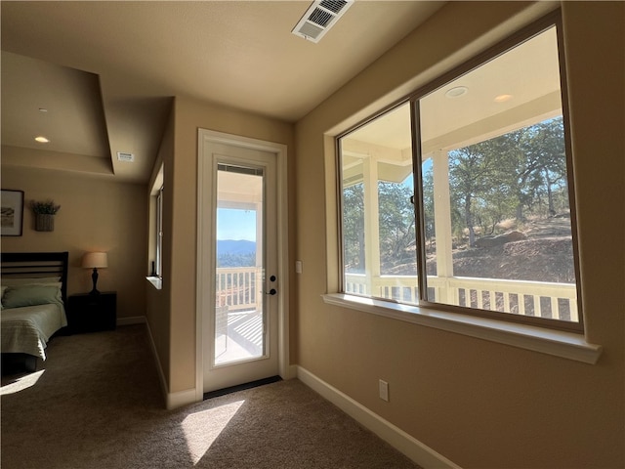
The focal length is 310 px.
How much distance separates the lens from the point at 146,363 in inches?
131

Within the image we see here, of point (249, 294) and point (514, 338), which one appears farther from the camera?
point (249, 294)

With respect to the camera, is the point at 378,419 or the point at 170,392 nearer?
the point at 378,419

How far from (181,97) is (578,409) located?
308cm

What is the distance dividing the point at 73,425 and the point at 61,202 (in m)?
4.06

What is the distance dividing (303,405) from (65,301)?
175 inches

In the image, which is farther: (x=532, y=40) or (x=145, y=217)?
(x=145, y=217)

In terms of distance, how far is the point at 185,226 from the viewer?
251 centimetres

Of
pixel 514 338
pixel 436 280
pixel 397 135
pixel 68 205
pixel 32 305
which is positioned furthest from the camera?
pixel 68 205

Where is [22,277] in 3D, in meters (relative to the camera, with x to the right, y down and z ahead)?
(-4.26, 0.64, 4.50)

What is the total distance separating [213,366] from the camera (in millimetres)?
2648

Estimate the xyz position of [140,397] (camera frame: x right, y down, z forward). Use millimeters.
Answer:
(-1435, 1353, 2547)

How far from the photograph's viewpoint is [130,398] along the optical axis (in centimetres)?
253

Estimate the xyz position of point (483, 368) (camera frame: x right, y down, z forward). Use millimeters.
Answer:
(803, 629, 1434)

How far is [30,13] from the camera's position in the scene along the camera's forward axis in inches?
64.8

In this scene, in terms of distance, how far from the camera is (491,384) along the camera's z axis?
1.40 meters

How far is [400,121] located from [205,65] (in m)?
1.43

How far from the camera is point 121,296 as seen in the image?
521 cm

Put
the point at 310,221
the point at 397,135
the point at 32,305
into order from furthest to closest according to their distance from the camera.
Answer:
the point at 32,305, the point at 310,221, the point at 397,135

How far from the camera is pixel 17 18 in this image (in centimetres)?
167

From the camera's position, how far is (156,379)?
290 cm

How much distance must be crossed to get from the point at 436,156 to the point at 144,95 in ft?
7.66

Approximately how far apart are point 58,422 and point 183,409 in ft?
2.72
